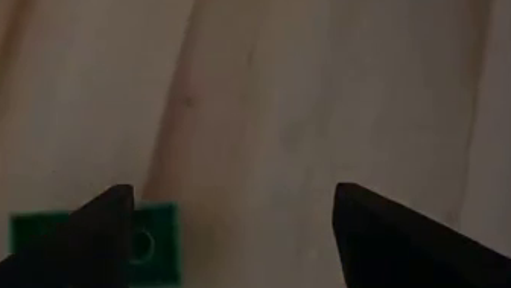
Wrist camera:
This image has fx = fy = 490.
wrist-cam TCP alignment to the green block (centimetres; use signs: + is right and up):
(-2.5, -5.8)
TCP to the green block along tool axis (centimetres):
6.1
